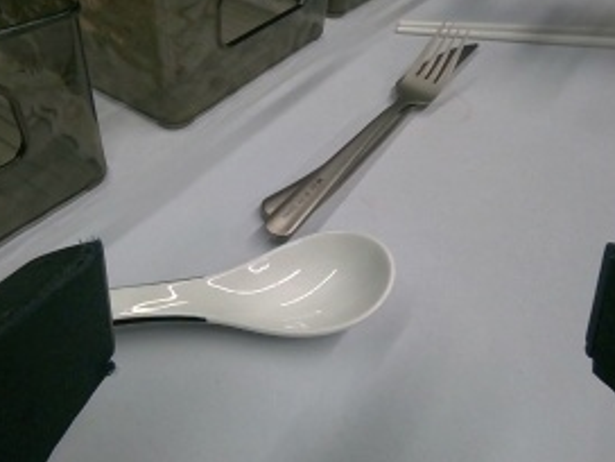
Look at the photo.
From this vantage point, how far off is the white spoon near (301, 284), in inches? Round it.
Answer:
8
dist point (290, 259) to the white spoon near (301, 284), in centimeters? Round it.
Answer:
1
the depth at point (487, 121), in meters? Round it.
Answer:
0.29
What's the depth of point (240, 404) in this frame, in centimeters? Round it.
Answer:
16
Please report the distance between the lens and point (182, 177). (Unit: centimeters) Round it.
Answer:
23
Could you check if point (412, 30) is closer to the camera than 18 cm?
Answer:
no
